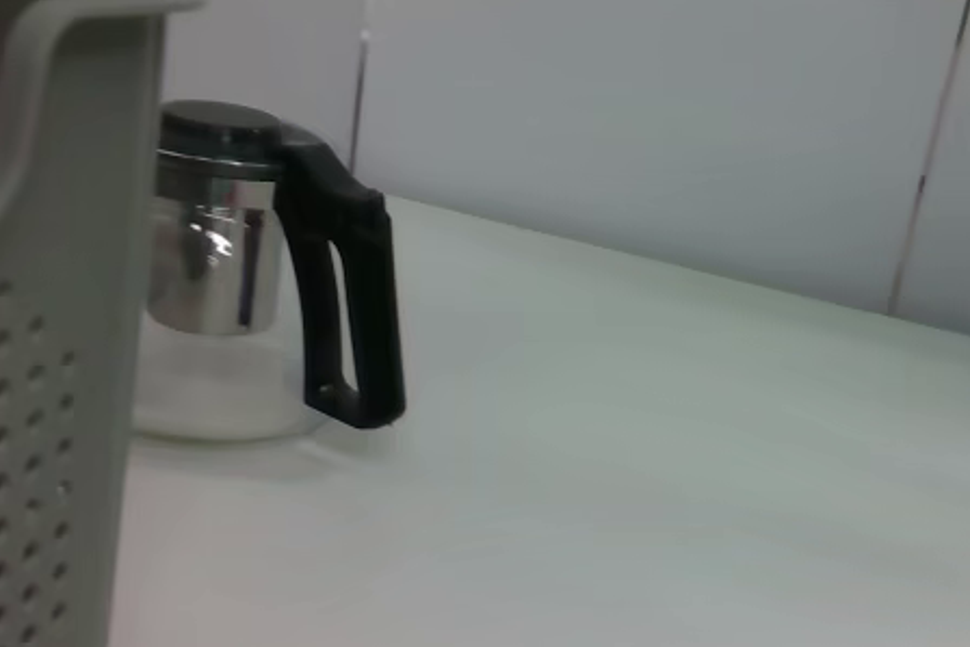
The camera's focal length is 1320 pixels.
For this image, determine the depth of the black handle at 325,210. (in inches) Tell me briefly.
The black handle at 325,210 sits 18.9 in from the camera.
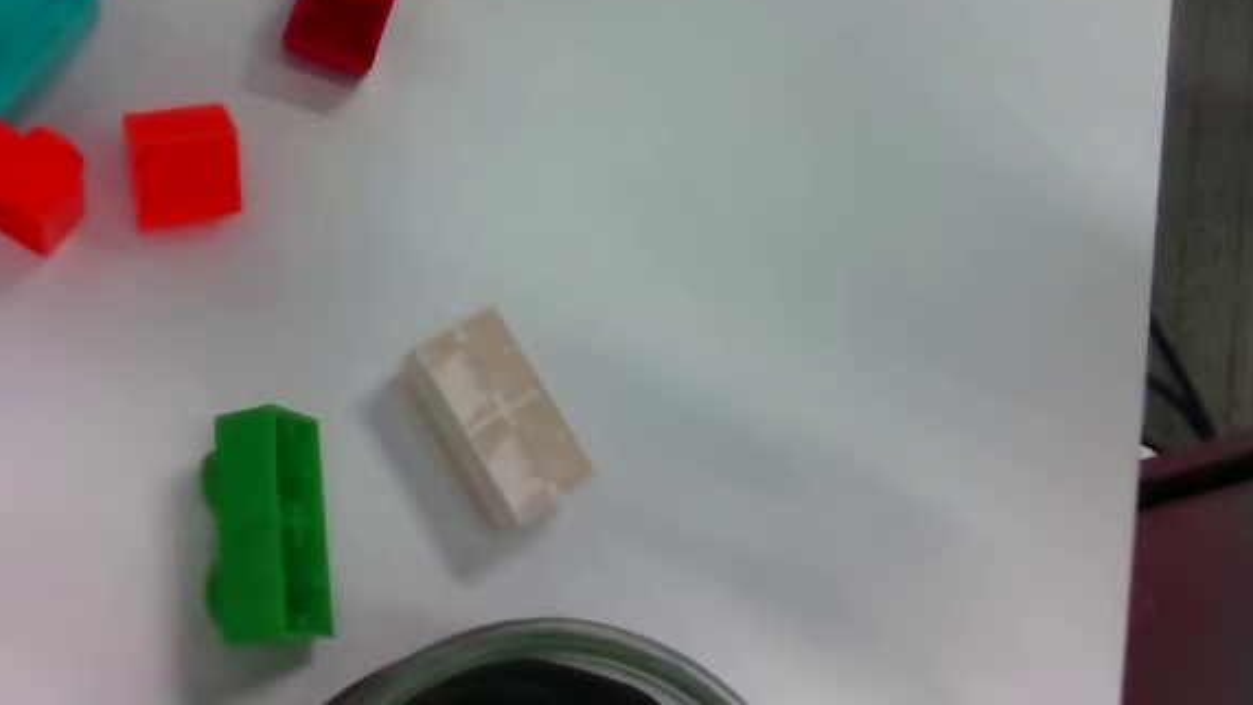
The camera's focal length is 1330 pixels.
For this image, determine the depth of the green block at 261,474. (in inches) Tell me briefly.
The green block at 261,474 sits 7.6 in from the camera.
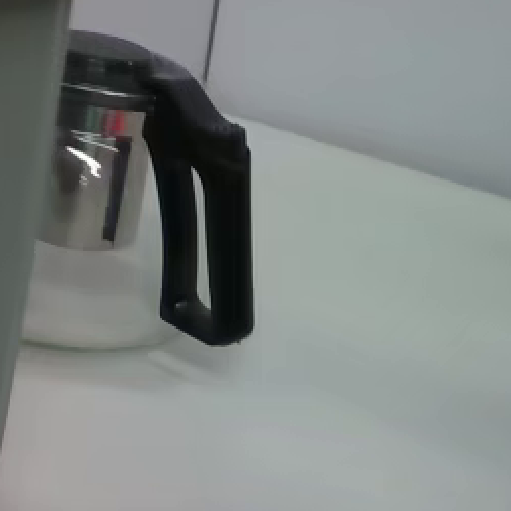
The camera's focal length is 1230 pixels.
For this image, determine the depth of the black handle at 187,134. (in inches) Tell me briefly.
The black handle at 187,134 sits 19.0 in from the camera.
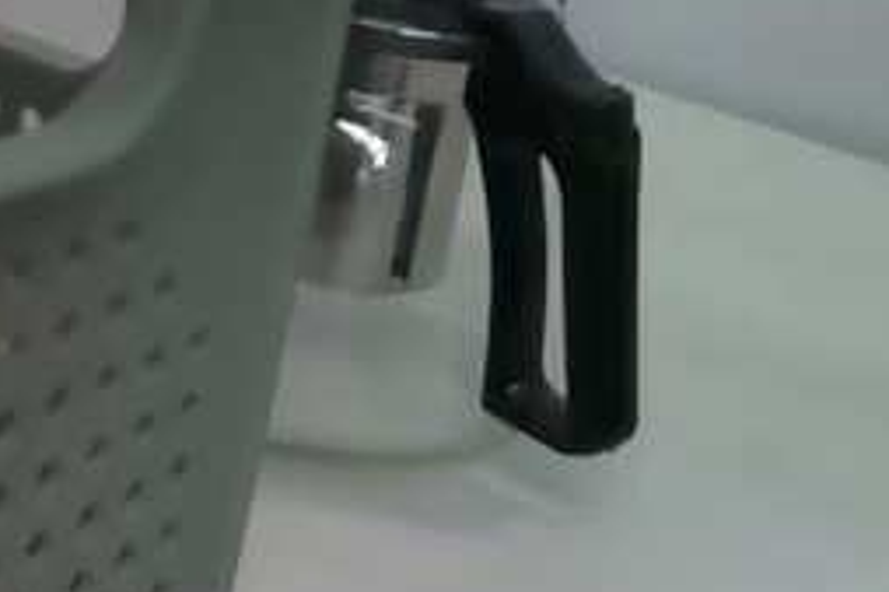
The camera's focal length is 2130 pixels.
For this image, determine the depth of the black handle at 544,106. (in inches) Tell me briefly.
The black handle at 544,106 sits 19.7 in from the camera.
